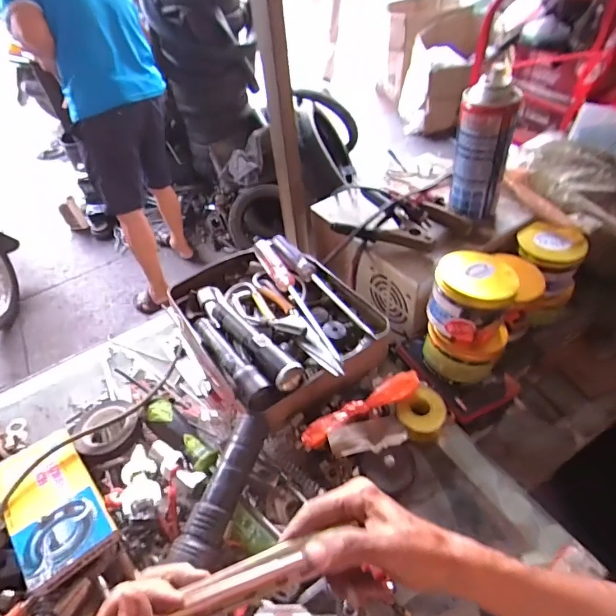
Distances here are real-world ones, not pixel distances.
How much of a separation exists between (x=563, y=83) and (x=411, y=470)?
38.08 inches

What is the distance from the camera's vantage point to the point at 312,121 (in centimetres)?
223.1

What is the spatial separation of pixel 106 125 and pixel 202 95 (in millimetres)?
859

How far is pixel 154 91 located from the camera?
1534mm

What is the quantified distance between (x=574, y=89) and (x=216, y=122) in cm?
182.1

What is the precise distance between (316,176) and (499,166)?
1.87 meters

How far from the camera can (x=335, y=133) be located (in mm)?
2563

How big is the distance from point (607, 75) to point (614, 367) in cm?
65.1

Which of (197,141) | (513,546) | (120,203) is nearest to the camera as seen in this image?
(513,546)

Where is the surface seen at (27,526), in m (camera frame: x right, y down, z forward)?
(-0.255, 0.198, 0.378)

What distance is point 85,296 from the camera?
208.0cm

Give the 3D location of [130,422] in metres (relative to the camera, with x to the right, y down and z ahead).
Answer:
(-0.194, 0.125, 0.455)

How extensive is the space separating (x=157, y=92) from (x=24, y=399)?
1.38m

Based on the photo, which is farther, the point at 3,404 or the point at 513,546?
the point at 3,404

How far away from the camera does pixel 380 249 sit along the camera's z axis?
0.56 m

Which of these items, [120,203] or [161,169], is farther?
[161,169]

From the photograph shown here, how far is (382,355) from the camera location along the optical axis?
52.0cm

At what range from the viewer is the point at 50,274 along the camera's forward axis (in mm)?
2218

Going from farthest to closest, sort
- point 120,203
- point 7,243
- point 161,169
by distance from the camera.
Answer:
1. point 7,243
2. point 161,169
3. point 120,203

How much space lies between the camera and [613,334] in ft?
2.09

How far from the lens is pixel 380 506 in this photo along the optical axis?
0.31 meters

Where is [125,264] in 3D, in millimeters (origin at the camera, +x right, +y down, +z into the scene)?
(-1001, -241, 2279)

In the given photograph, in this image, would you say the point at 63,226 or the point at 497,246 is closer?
the point at 497,246
